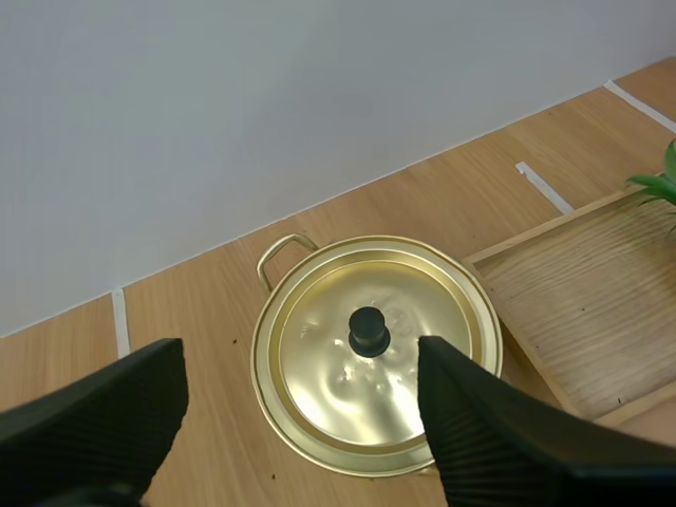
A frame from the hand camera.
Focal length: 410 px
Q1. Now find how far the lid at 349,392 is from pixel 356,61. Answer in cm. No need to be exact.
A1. 26 cm

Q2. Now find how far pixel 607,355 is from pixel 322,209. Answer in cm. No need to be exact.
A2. 30 cm

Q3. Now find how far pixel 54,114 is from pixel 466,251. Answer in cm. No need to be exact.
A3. 35 cm

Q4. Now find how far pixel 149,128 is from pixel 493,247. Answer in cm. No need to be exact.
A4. 30 cm

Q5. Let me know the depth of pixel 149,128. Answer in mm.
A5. 321 mm

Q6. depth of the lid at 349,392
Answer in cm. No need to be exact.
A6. 27 cm

